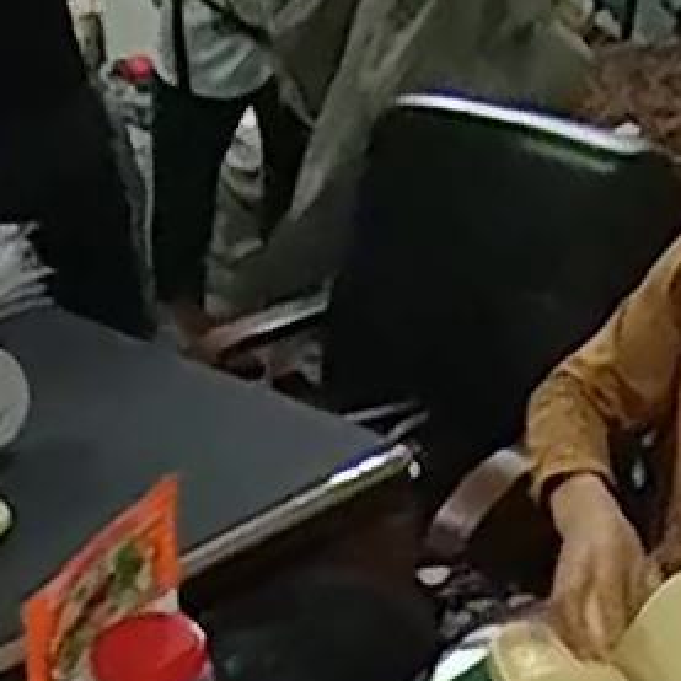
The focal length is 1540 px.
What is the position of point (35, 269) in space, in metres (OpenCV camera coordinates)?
(-0.351, -0.083, 1.768)

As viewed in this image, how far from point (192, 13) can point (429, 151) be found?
1000mm

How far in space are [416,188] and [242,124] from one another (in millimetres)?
948

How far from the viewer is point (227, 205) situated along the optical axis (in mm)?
2844

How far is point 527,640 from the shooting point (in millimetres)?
1212

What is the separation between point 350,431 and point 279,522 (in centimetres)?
22.8

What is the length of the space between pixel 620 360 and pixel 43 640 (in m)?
0.615

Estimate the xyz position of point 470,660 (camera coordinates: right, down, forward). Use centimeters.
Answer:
(10.6, 25.9, 124.8)

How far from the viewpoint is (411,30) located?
2.344 meters

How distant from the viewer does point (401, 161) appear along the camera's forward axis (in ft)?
6.107

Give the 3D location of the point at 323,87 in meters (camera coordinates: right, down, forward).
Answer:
(-0.029, -0.384, 2.406)

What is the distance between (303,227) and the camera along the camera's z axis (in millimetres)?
2515

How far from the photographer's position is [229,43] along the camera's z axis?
8.044 feet

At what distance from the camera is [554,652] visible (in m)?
1.183

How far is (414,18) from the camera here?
7.667 ft

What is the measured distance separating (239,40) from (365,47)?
20.7 cm

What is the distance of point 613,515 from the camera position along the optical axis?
1240 millimetres
